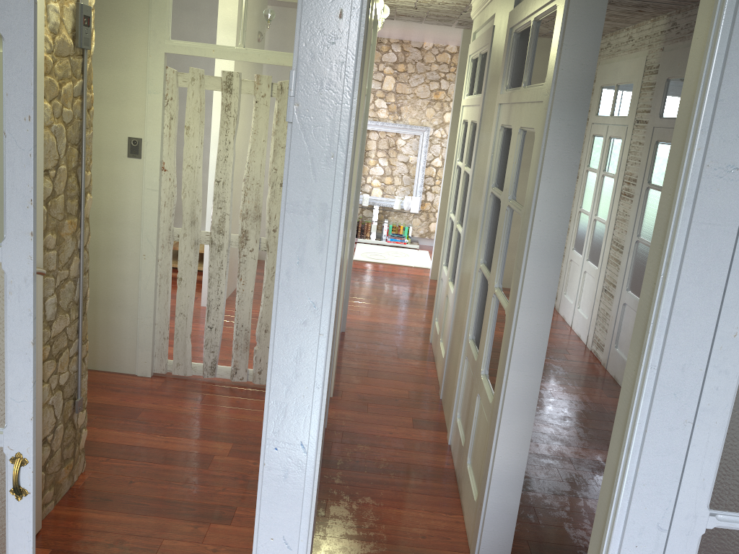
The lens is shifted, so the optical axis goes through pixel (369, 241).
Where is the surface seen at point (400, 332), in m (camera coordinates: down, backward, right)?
(0.84, -5.87, 0.28)

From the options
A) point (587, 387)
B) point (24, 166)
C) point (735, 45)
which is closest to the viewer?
point (735, 45)

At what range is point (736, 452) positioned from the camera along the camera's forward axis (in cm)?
141

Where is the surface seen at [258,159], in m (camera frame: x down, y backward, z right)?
(-0.53, -4.15, -0.72)

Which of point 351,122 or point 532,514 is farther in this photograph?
point 532,514

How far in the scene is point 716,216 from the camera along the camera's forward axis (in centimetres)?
128

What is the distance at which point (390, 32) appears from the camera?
28.0ft

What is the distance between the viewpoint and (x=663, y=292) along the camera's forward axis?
133cm

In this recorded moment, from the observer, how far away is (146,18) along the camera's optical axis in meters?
3.96

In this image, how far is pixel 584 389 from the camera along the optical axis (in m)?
5.05

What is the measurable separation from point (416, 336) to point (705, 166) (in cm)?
469

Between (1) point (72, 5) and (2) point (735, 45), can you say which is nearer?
(2) point (735, 45)

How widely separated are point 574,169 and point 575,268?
4526mm

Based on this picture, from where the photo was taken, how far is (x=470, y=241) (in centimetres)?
405

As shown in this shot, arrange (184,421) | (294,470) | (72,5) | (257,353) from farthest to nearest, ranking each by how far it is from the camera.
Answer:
(257,353) > (184,421) > (72,5) > (294,470)

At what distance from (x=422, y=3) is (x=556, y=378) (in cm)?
358

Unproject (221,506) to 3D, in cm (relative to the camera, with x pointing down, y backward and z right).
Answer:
(130, -313, -73)

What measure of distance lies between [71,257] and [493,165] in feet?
7.19

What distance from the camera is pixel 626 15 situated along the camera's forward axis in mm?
5409

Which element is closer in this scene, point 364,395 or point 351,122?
point 351,122

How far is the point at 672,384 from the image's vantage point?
135 cm

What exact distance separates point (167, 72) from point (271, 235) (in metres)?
1.23

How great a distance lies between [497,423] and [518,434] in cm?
10
